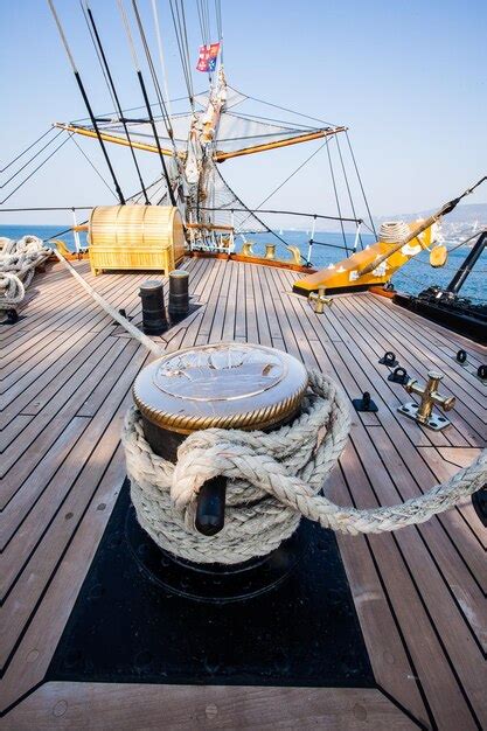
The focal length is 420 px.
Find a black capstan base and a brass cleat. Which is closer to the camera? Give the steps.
Black capstan base: at (213, 625), depth ≈ 123.4 cm
Brass cleat: at (428, 403), depth ≈ 210.1 cm
Depths: 123.4 < 210.1
Closer: black capstan base
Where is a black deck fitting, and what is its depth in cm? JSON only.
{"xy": [153, 307], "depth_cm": 305.1}
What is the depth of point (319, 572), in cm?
135.6
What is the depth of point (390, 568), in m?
1.452
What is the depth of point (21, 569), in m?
1.418
